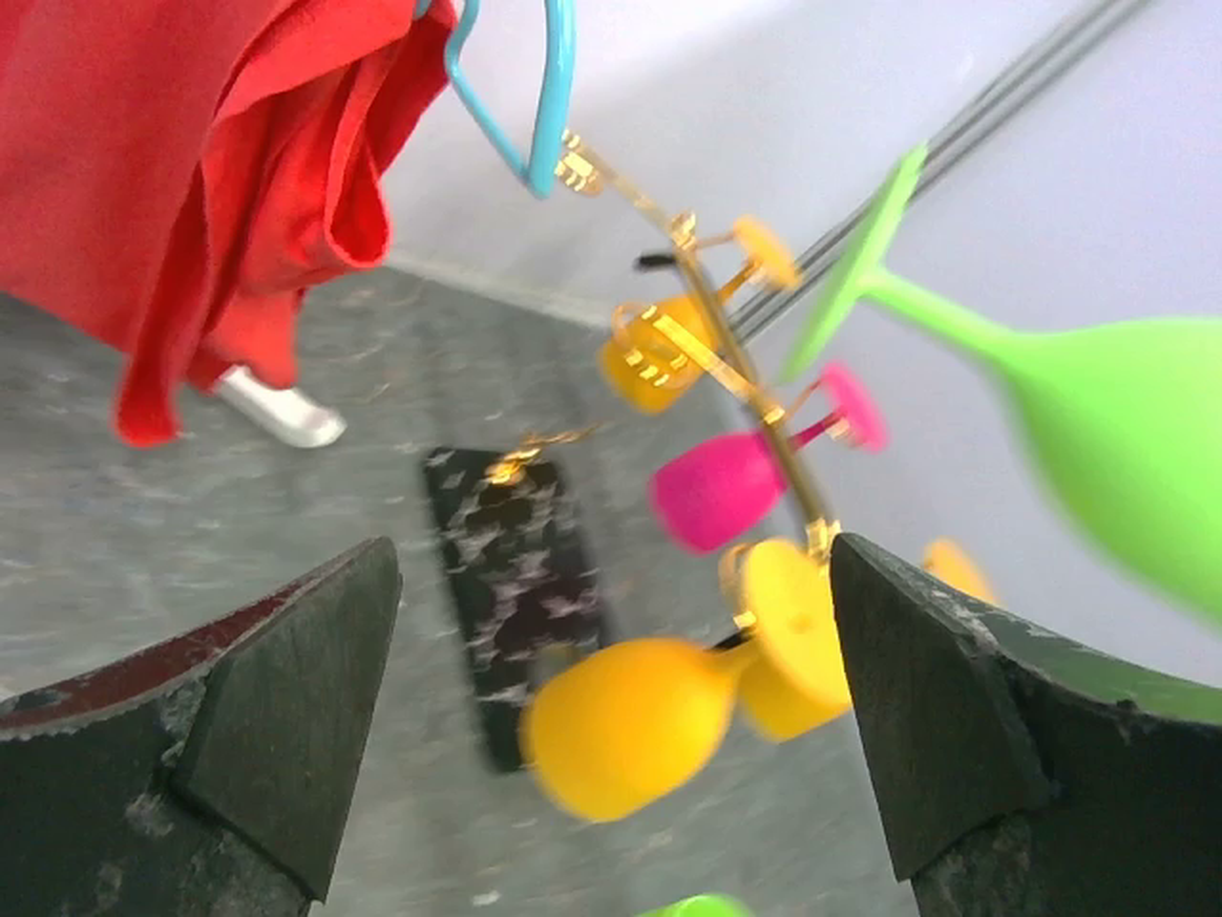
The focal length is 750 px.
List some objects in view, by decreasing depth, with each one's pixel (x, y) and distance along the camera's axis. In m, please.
1. black smartphone: [522, 579], 0.600 m
2. pink plastic goblet: [716, 490], 0.559 m
3. white plastic object: [289, 415], 0.542 m
4. gold metal rack: [581, 169], 0.451 m
5. yellow plastic goblet: [625, 726], 0.355 m
6. red cloth: [176, 176], 0.297 m
7. yellow plastic goblet: [797, 684], 0.294 m
8. light blue hanger: [552, 107], 0.246 m
9. green plastic goblet: [1121, 421], 0.194 m

